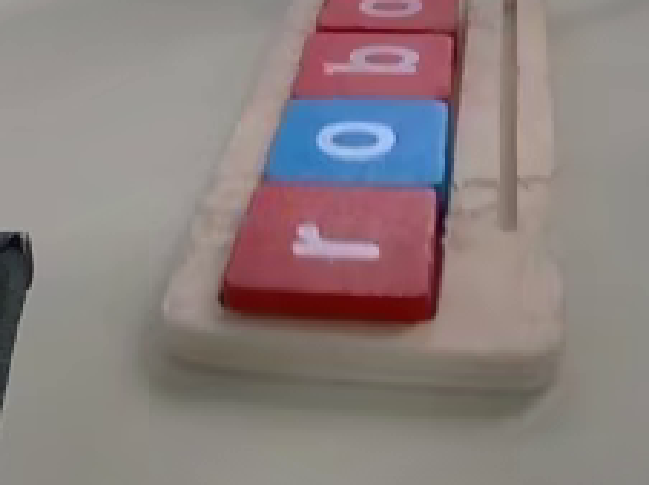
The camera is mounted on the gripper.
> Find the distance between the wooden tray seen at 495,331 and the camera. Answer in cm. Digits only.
15.5
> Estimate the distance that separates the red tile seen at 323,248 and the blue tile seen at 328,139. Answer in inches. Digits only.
1.3
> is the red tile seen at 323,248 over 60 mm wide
Nope
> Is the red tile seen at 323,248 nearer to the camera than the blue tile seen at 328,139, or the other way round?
red tile
